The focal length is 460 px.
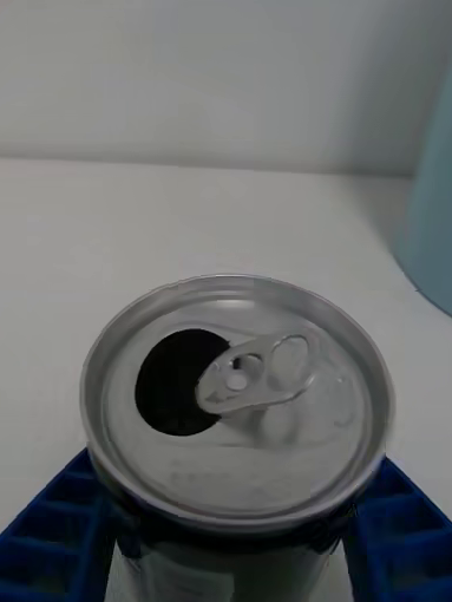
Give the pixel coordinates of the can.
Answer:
[236,420]

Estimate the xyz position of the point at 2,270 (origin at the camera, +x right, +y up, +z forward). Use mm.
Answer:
(-126, 17, 262)

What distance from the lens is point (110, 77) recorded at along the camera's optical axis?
0.323 metres

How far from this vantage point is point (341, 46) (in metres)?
0.300

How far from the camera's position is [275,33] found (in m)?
0.298

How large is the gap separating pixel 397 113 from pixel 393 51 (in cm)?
4.3

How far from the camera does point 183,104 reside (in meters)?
0.333

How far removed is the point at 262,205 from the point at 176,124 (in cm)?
9.2

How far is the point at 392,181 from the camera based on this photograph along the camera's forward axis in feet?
1.161

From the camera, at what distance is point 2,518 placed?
158 mm

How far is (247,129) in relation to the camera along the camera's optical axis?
34.1cm

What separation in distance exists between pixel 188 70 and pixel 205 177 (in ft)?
0.246

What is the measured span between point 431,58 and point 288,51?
0.095 meters

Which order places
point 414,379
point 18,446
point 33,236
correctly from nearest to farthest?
point 18,446 → point 414,379 → point 33,236

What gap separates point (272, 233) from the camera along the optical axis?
299 mm

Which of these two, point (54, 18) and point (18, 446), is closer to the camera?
point (18, 446)

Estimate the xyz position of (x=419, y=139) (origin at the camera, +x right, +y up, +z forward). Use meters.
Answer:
(0.143, 0.119, 0.337)

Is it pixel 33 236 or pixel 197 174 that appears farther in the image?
pixel 197 174
